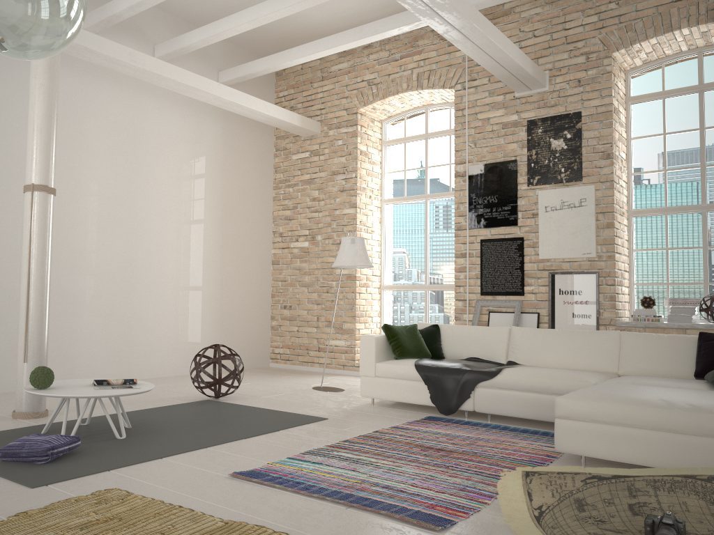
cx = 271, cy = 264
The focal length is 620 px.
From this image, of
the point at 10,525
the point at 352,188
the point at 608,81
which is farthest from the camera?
the point at 352,188

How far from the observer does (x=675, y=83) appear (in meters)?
6.90

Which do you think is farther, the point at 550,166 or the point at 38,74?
the point at 550,166

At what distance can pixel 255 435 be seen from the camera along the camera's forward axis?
14.8 feet

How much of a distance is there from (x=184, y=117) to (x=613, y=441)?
21.2ft

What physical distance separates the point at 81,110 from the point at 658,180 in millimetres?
6580

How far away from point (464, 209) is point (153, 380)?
436cm

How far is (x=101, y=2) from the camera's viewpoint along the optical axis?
7427mm

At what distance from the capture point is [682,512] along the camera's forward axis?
2790 mm

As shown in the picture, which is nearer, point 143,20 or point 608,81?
point 608,81

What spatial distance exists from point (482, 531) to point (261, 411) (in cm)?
301

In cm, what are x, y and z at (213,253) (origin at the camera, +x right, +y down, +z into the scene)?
(-82, -16, 872)

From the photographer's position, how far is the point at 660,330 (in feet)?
20.5

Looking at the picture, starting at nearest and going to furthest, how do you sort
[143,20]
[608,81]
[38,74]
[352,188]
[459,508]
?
[459,508]
[38,74]
[608,81]
[143,20]
[352,188]

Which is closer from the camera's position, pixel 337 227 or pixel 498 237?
pixel 498 237

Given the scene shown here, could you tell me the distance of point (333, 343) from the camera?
8823 millimetres

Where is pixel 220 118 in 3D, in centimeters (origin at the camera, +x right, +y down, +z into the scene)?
(-73, -210, 891)

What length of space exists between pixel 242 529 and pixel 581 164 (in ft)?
19.4

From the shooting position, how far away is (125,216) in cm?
761

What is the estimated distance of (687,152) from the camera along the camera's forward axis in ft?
22.2

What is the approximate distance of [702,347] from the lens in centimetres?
485

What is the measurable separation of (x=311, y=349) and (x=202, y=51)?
4.50 meters

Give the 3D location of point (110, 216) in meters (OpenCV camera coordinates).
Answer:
(-1.92, -0.58, 7.44)
